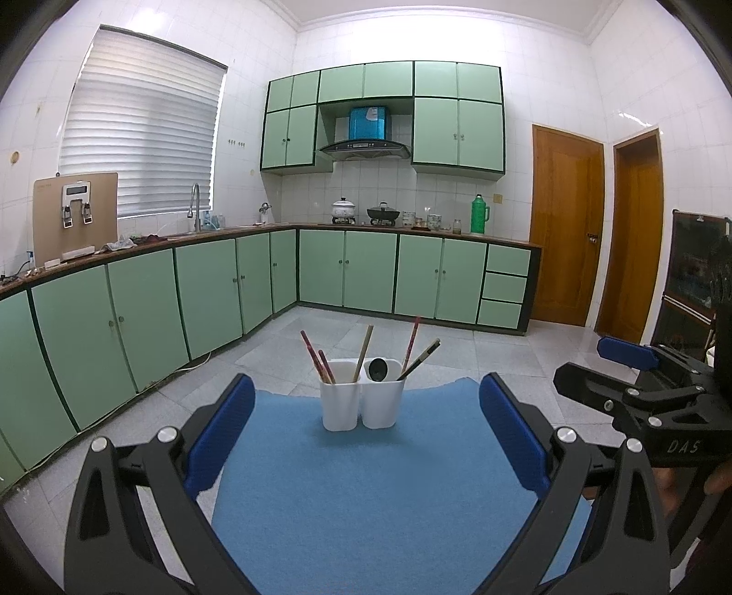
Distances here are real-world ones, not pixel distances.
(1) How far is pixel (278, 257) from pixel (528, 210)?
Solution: 7.9 ft.
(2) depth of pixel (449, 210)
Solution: 8.5 ft.
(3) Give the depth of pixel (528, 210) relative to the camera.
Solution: 7.7 ft.
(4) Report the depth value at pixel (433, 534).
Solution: 0.9 ft.
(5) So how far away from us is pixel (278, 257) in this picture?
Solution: 7.5 ft.
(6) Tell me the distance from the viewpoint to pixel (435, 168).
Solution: 7.4 ft.
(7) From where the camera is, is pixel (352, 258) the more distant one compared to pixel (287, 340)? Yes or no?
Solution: Yes.
